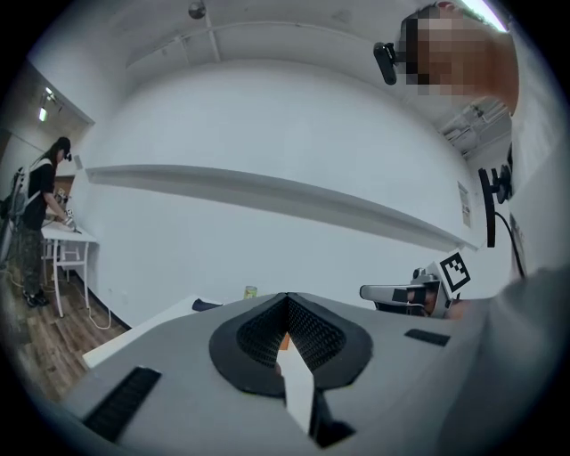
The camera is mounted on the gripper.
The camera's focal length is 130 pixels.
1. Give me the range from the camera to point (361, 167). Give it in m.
0.768 m
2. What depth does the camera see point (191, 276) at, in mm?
758 mm
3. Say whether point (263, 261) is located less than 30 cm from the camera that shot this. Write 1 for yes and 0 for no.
0
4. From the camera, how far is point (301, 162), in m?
0.735 m
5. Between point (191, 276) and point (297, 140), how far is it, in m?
1.116 m
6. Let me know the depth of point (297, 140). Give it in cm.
75.4 cm
